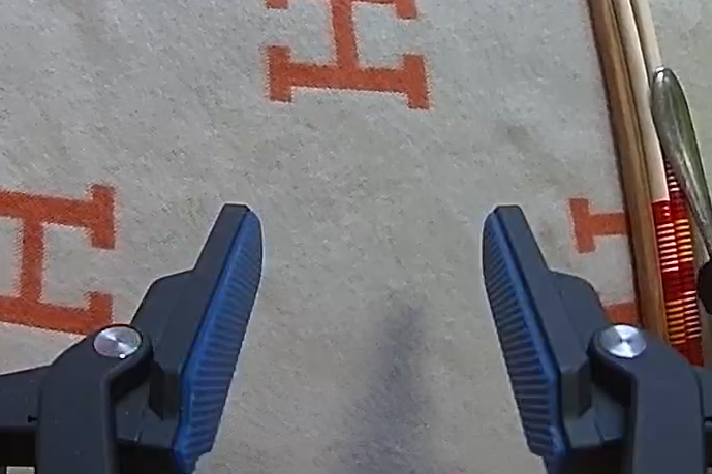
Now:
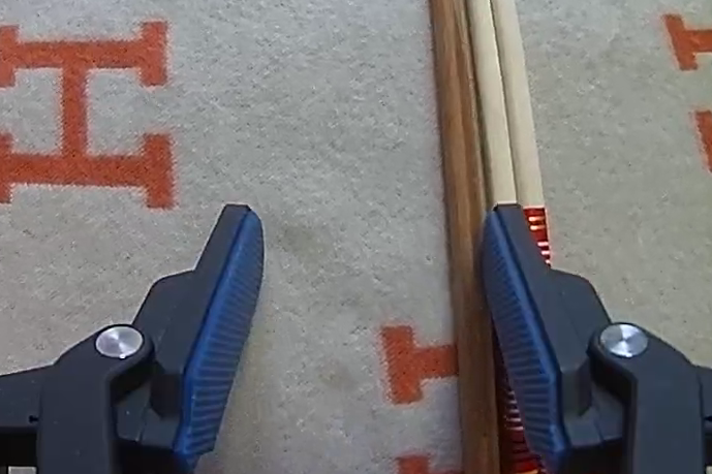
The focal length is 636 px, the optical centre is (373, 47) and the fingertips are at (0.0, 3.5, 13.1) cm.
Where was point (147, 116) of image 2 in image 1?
[405, 41]
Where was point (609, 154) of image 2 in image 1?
[695, 97]
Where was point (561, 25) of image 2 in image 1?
[666, 8]
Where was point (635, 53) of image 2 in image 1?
[709, 33]
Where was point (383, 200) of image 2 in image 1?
[568, 112]
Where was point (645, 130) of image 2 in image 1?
out of view
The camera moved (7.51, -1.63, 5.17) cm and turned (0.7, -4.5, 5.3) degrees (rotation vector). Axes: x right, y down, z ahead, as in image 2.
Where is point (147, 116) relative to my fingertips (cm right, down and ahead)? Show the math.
Same point in image 1: (405, 41)
Lens distortion: small
With the camera's turn undone = (405, 41) rotated by (-0.7, 4.5, -5.3) degrees = (455, 43)
Disparity in x = 455 - 147 = 308 px
Pixels from centre = 455 - 373 = 82 px
Depth = (focal length · move right - pixels from centre · move ahead) / disparity = (636 · 7.51 - 82 · 5.17) / 308 = (4776.36 - 423.94) / 308 = 4352.42 / 308 = 14.1 cm
Right of the camera ≈ -5.3 cm
Down from the camera ≈ 1.6 cm
From the fingertips = (right, down, depth) - fingertips = (-5.3, 1.6, 14.1) - (0.0, 3.5, 13.1) = (-5.3, -1.9, 1.0) cm
If I closed now, would that point be between the fingertips? no
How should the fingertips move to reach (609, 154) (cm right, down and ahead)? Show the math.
Same point in image 1: (695, 97)
Lens distortion: too large to triangulate
Estimated depth ≈ 14.3 cm
Right of the camera ≈ 5.6 cm
Down from the camera ≈ 2.6 cm
From the fingertips = (right, down, depth) - fingertips = (5.6, 2.6, 14.3) - (0.0, 3.5, 13.1) = (5.6, -0.9, 1.2) cm
If I closed now, would that point be between the fingertips? no
